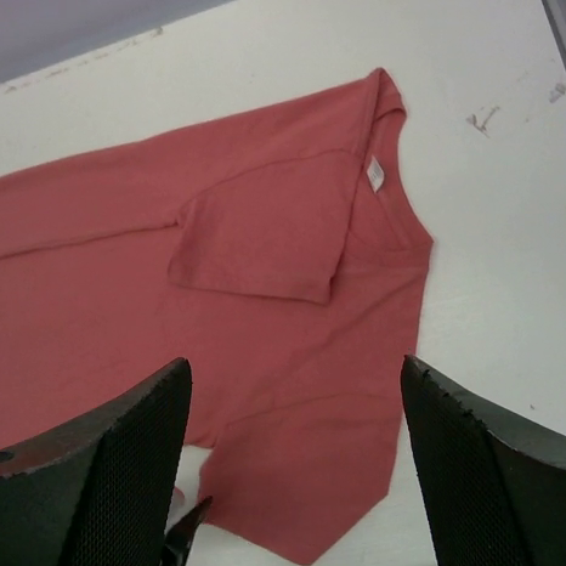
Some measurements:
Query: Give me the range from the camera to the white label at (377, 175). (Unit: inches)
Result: Approx. 20 inches
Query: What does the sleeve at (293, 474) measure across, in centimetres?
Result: Approx. 19 centimetres
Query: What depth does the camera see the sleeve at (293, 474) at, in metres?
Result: Approx. 0.48 metres
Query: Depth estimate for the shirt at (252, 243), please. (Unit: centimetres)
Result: Approx. 53 centimetres
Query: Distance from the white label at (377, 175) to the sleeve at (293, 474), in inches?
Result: Approx. 13 inches
